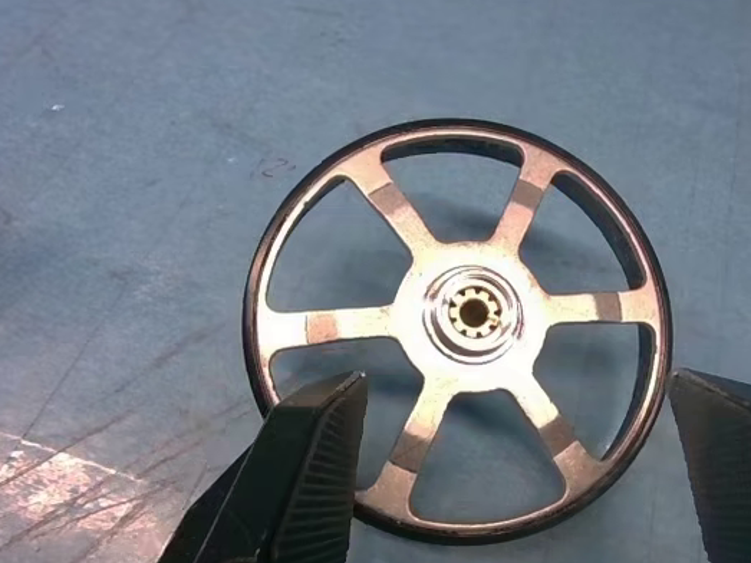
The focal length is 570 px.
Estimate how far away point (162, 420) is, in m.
0.13
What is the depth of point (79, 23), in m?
0.19
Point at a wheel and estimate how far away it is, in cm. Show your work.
Position in the image: (470, 315)
Opposite edges: (316, 169), (608, 486)
Size in pixels = sqrt((608 - 316)^2 + (486 - 169)^2) = 431 px
True size ≈ 8.6 cm
Distance from the camera = focal length * true size / size in pixels = 570 * 8.6 / 431 = 11.4 cm
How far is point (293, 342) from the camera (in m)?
0.11
